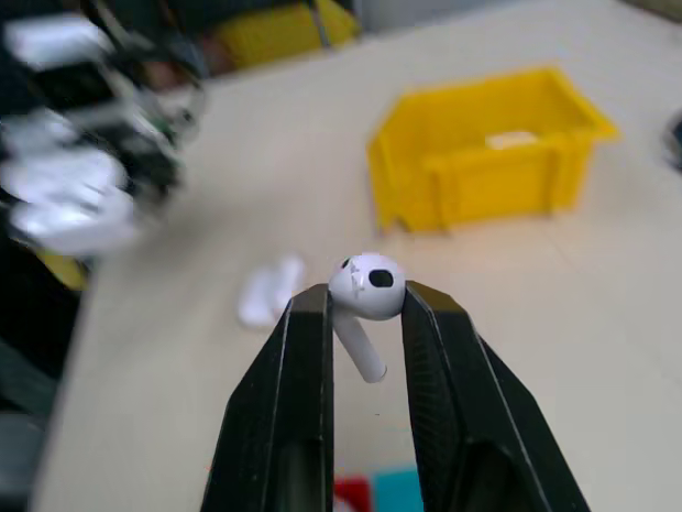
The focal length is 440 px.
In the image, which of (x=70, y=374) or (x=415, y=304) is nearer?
(x=415, y=304)

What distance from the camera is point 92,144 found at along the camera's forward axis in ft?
0.810

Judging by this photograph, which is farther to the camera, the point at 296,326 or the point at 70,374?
the point at 70,374

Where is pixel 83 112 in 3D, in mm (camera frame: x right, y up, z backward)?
(-156, 87, -259)

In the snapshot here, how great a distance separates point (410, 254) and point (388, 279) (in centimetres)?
28.4

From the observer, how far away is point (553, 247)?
0.349 meters

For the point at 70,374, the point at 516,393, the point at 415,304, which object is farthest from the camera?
the point at 70,374

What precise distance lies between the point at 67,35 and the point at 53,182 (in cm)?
8.9

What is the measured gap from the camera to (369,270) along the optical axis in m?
0.095

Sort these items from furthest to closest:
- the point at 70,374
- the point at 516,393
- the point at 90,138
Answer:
the point at 70,374, the point at 90,138, the point at 516,393

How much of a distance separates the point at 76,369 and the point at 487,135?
1.419 ft

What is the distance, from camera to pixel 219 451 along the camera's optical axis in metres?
0.058

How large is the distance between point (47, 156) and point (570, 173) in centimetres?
35.3

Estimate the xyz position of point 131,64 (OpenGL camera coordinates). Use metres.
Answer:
(-0.125, 0.114, -0.255)

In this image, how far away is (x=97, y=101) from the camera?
0.259m

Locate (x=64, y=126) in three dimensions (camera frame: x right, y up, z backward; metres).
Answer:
(-0.162, 0.076, -0.250)

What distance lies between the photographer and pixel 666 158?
0.387m

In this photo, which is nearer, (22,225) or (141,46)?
(22,225)

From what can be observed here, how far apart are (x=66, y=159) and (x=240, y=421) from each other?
0.750 ft

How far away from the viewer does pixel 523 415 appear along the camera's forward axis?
61 mm

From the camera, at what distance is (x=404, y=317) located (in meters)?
0.096

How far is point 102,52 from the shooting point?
245mm
